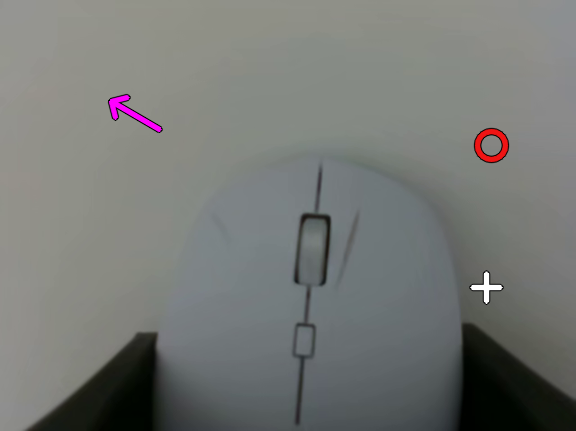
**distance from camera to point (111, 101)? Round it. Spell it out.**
sixteen centimetres

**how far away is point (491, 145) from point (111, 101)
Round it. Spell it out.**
eleven centimetres

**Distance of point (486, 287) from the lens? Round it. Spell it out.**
fifteen centimetres

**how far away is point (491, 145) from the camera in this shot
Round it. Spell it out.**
sixteen centimetres

